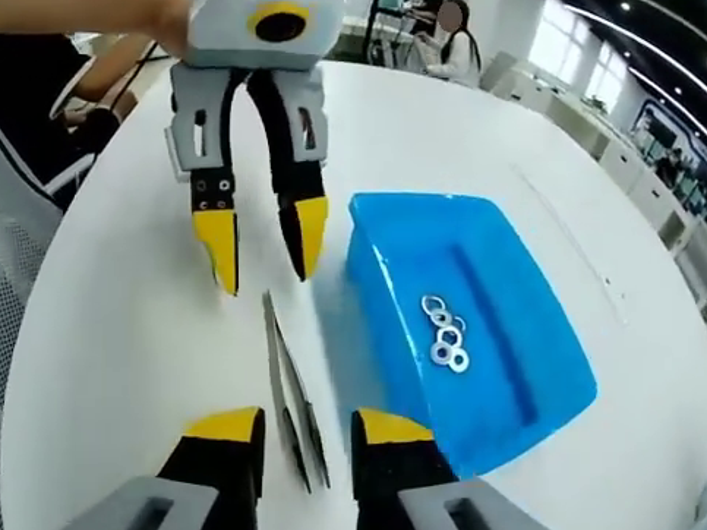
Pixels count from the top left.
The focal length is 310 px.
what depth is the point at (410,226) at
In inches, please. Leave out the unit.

8.6

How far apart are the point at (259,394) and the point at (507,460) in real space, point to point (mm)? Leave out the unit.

128

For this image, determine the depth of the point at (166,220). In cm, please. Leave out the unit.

21.4

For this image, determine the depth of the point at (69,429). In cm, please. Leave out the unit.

9.8

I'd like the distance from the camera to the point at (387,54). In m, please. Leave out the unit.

1.847

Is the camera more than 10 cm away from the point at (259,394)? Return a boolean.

True

